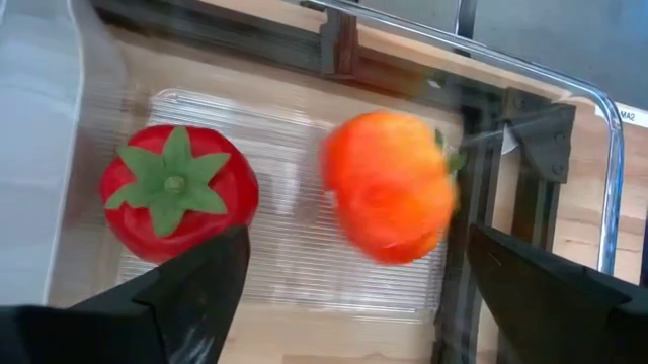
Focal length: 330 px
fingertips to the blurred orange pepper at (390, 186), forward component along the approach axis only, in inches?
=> 2.3
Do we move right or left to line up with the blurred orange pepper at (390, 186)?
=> right
